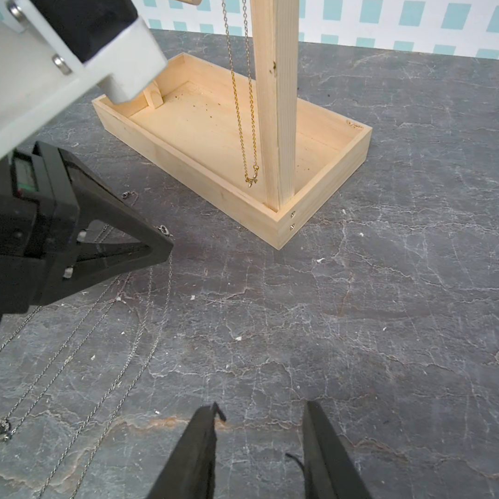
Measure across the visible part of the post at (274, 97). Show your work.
True span ~ 2.8 cm
Endpoints: (256, 97), (296, 97)
Apparent span = 296 - 256 = 40 px
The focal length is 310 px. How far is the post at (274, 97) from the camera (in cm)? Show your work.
Depth = focal length * true span / apparent span = 310 * 2.8 / 40 = 21.7 cm
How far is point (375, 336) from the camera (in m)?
0.234
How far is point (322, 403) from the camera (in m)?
0.210
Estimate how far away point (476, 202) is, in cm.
30.2
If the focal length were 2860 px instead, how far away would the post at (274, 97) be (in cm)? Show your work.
Depth = focal length * true span / apparent span = 2860 * 2.8 / 40 = 200.2 cm
